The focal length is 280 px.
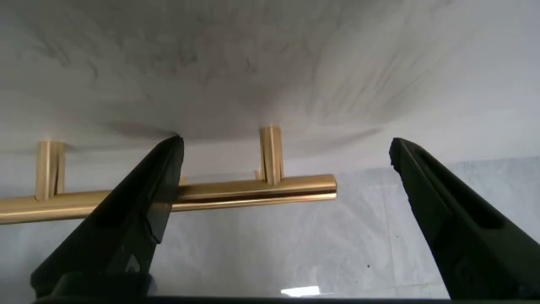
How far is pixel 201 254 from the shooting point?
490 mm

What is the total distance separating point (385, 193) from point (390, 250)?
10.3cm

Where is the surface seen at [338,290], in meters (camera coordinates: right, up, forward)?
(0.125, -0.248, 0.491)

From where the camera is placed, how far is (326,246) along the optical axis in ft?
1.645

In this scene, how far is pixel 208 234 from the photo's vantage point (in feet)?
1.624

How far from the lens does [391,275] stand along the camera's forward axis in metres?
0.499

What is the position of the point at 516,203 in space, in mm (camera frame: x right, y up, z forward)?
(481, -101, 530)

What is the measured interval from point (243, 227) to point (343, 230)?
184 mm

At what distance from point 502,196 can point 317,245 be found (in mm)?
377

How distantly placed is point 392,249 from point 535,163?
1.140ft

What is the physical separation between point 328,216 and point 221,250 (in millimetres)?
204

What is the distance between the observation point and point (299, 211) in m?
0.508

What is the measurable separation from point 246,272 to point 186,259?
4.28 inches

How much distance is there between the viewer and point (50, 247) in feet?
1.592

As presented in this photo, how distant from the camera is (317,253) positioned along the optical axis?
0.499 metres

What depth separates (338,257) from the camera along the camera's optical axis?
1.639 feet

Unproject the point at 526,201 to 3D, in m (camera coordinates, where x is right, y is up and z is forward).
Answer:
(0.500, -0.097, 0.532)

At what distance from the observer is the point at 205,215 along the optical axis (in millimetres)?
500
